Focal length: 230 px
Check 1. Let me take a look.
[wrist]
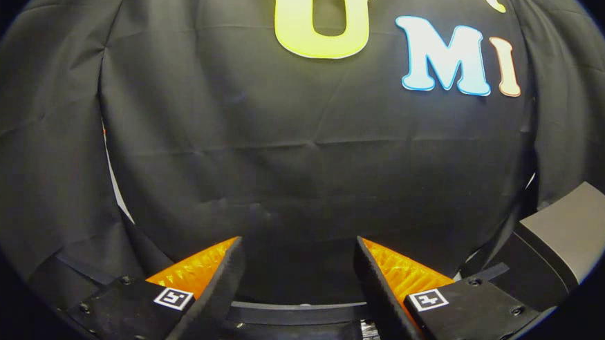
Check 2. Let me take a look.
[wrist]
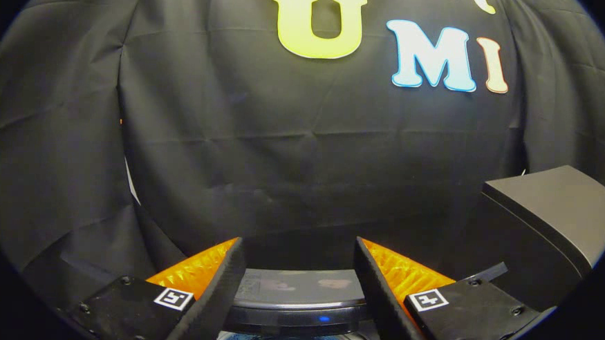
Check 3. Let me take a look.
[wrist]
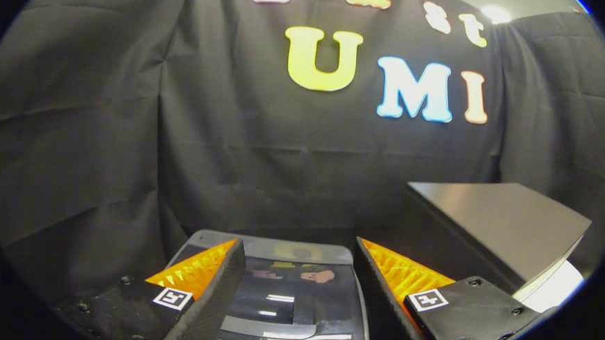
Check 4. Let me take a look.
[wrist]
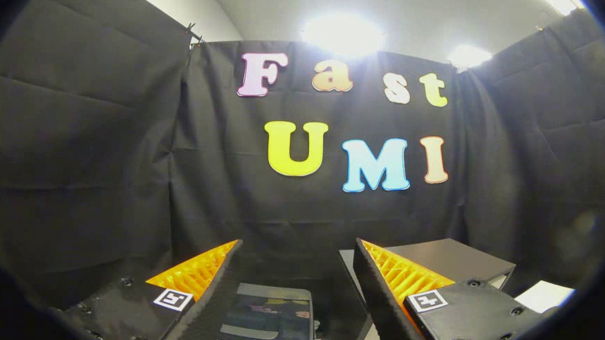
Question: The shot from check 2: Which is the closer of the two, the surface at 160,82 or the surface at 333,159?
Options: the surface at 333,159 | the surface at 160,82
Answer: the surface at 160,82

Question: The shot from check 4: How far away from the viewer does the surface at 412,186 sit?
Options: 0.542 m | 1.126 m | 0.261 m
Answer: 1.126 m

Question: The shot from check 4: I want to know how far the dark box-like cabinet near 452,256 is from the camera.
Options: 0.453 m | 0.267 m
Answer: 0.453 m

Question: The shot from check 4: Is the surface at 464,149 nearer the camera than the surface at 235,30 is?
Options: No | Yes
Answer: Yes

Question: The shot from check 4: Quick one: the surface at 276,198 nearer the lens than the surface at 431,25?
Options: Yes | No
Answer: Yes

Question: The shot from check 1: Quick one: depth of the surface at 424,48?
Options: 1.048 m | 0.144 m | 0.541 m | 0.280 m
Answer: 0.541 m

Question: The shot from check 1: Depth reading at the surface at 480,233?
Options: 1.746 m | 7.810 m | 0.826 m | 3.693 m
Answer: 0.826 m

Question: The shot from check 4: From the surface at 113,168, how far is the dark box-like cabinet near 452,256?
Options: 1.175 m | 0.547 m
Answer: 1.175 m

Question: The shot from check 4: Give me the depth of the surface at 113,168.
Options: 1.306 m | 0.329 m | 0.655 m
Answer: 0.655 m

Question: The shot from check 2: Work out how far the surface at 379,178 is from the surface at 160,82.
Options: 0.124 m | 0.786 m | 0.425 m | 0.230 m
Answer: 0.786 m

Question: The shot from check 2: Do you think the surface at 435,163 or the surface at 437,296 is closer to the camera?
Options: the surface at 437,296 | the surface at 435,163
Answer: the surface at 437,296

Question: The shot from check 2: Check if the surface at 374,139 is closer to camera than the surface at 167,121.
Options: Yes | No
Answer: No

